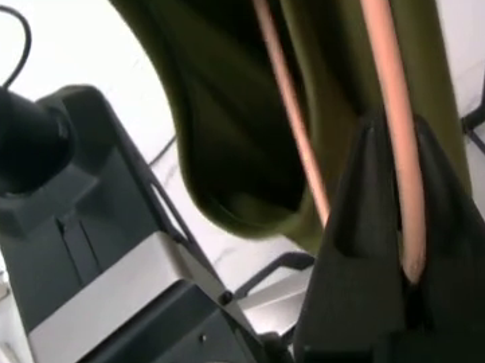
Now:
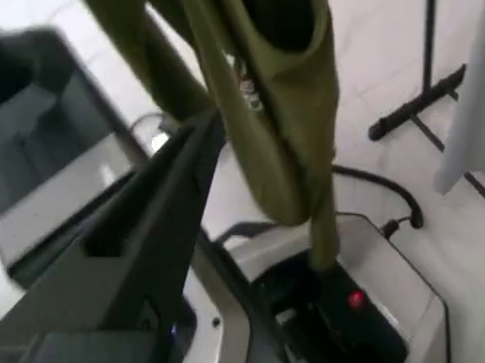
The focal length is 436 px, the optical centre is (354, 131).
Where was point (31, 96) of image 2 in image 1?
[70, 177]
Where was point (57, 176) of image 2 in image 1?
[98, 280]
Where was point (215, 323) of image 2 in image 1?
out of view
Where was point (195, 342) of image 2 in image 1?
out of view
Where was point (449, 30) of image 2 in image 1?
out of view
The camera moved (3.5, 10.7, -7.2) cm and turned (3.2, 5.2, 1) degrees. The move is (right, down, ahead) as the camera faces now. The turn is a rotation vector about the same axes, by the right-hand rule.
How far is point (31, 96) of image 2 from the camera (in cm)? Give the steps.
In image 1: (70, 177)
Lens distortion: too large to triangulate
Estimated depth ≈ 44.7 cm
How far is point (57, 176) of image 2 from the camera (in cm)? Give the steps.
In image 1: (98, 280)
Lens distortion: too large to triangulate
Estimated depth ≈ 40.6 cm
